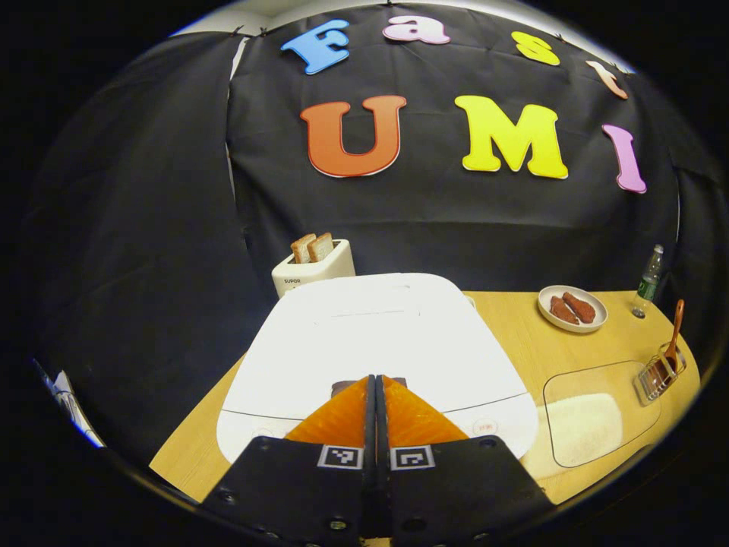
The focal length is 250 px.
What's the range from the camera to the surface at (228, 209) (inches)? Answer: 25.9 inches.
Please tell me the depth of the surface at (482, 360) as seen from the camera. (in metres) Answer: 0.166 metres.
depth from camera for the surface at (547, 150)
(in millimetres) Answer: 476 millimetres.
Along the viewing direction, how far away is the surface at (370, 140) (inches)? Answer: 23.4 inches.
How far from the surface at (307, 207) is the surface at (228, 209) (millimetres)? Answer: 263 millimetres.
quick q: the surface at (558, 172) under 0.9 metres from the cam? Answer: Yes.
